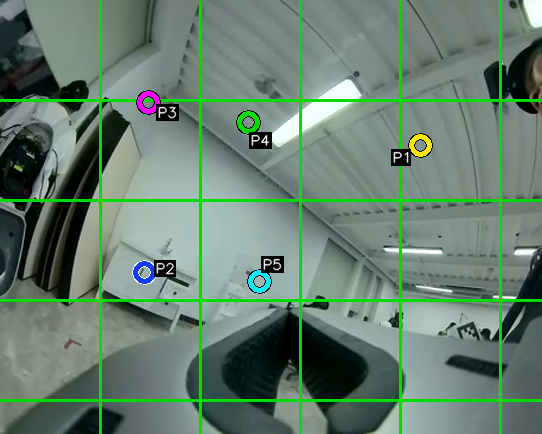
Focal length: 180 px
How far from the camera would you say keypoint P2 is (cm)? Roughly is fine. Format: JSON {"value_cm": 184}
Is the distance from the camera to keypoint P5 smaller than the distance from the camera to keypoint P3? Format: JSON {"value": false}
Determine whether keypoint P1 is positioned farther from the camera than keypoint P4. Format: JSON {"value": false}
